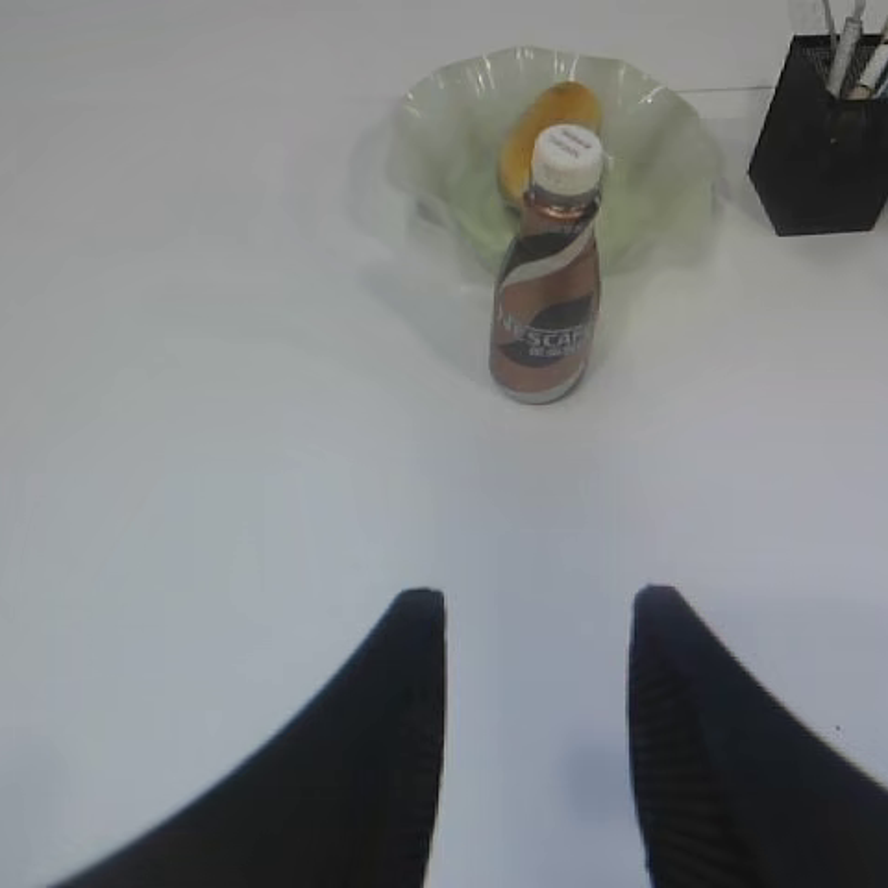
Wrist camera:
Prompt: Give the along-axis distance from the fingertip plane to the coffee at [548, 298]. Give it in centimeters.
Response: Something like 34.5 cm.

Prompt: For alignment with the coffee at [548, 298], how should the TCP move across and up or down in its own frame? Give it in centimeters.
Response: Go 0.9 cm right and 3.7 cm down.

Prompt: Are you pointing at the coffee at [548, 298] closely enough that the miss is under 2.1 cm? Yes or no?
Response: no

